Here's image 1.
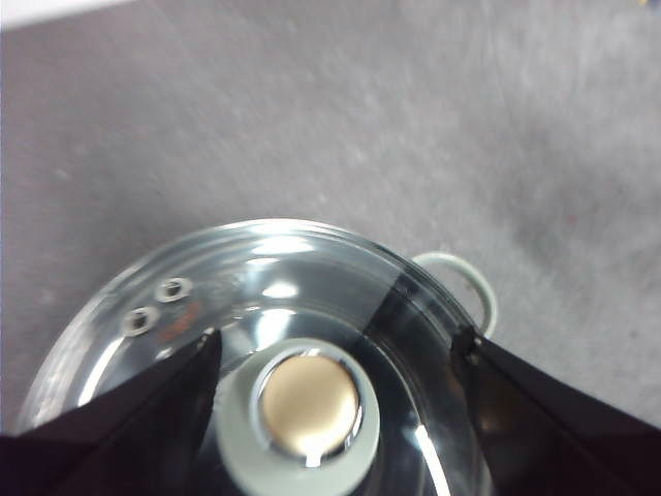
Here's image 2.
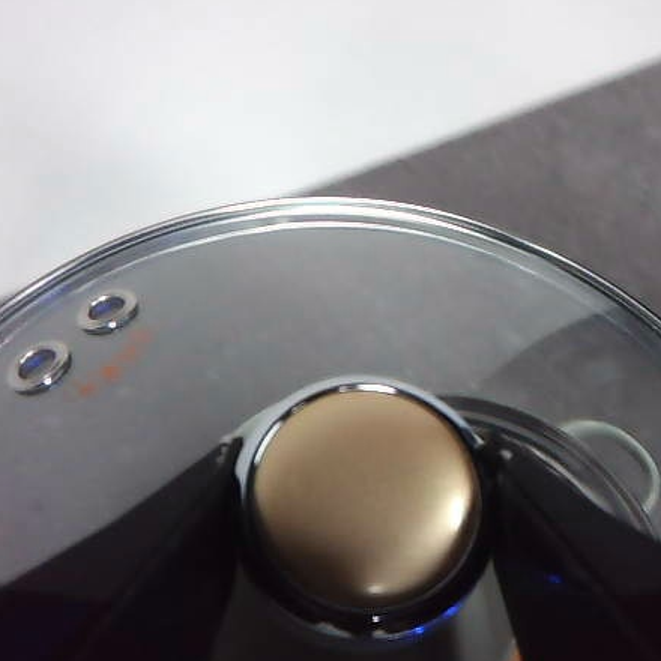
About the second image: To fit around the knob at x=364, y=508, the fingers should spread 42 mm.
